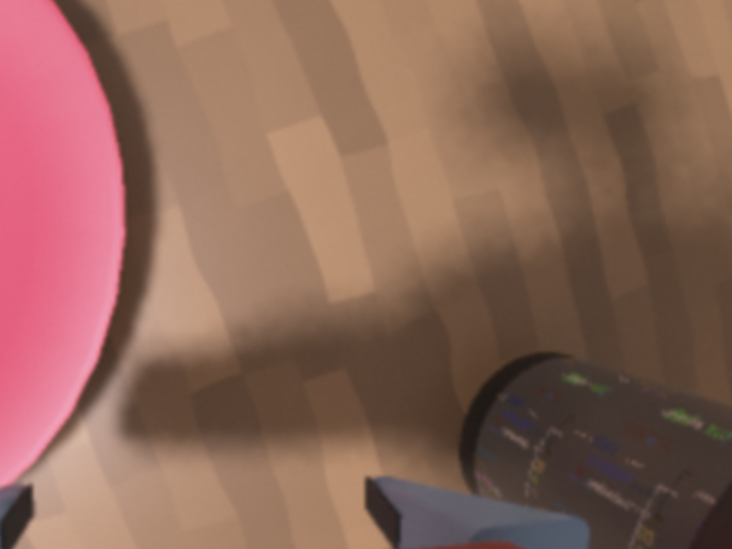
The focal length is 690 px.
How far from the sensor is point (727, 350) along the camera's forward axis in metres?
0.269

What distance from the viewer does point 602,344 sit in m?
0.252

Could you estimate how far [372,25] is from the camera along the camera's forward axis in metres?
0.226

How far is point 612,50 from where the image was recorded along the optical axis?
25.0cm

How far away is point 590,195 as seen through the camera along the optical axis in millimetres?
248

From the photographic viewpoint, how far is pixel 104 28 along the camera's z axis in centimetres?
20.3

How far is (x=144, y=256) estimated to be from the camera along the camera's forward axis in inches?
8.23

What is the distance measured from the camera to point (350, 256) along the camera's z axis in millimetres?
226

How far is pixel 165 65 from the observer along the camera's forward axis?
0.209 m
